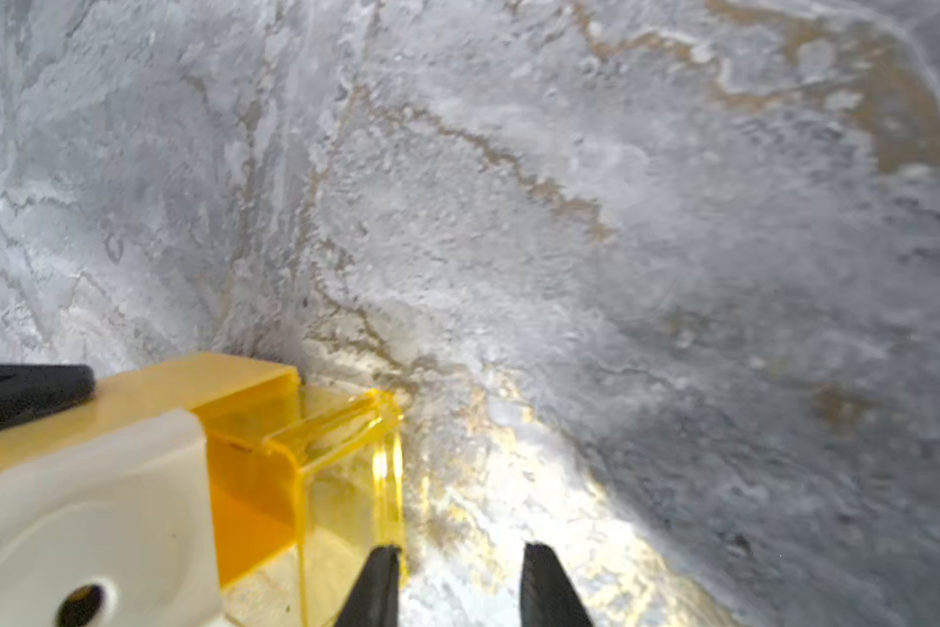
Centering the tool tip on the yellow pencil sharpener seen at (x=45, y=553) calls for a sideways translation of 7.4 centimeters left.
